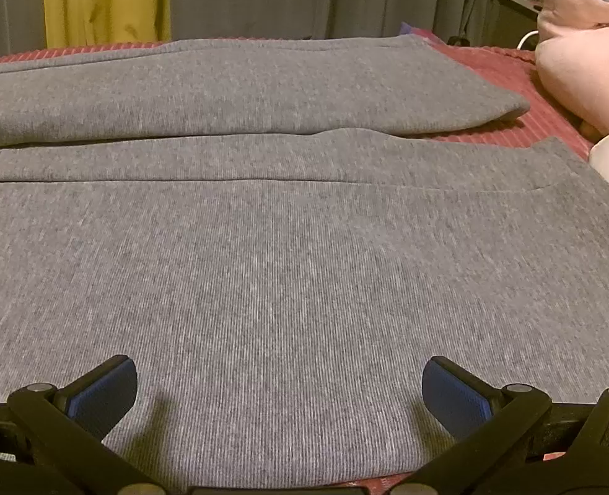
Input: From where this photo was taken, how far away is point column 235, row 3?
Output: 105.4 centimeters
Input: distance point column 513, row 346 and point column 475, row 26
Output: 140.7 centimeters
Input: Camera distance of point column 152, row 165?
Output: 26.2 centimeters
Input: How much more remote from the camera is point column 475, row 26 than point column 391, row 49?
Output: 82.5 centimeters
